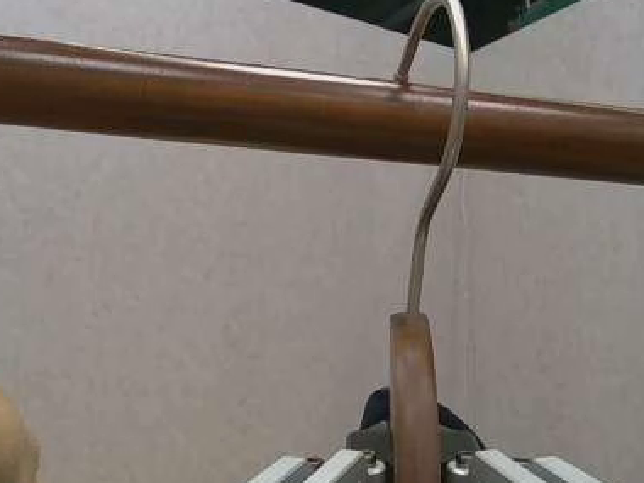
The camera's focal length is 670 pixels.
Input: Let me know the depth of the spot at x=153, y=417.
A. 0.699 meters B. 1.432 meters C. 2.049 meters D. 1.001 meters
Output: B
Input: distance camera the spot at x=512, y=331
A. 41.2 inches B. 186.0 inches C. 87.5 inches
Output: A
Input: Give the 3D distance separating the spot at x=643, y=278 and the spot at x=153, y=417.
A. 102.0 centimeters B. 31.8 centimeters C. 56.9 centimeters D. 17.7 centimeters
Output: A
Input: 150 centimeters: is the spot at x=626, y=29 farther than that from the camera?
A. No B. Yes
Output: A
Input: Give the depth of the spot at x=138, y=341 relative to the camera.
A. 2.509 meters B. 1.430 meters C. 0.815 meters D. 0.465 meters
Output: B
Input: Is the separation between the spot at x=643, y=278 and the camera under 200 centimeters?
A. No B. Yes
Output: B
